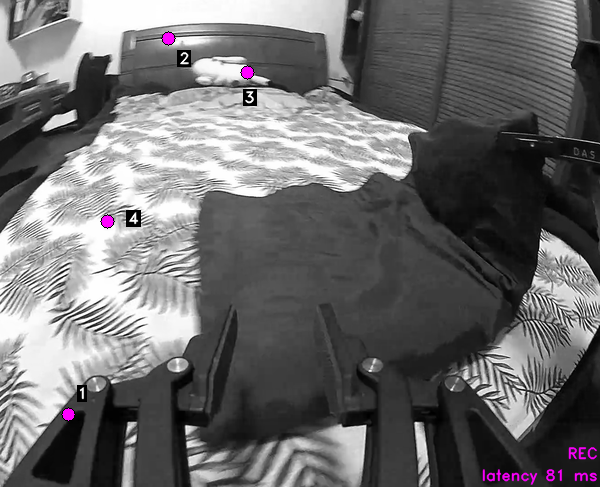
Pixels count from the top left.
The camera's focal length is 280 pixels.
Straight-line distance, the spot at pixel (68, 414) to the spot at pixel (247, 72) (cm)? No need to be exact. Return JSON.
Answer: {"answer_cm": 183}
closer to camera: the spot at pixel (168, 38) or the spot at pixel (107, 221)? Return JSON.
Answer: {"answer": "spot at pixel (107, 221)"}
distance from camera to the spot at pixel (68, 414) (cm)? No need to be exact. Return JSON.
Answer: {"answer_cm": 4}
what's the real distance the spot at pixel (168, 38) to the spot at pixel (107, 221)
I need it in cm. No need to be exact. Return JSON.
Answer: {"answer_cm": 172}
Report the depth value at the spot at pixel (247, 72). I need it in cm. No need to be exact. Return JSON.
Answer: {"answer_cm": 148}
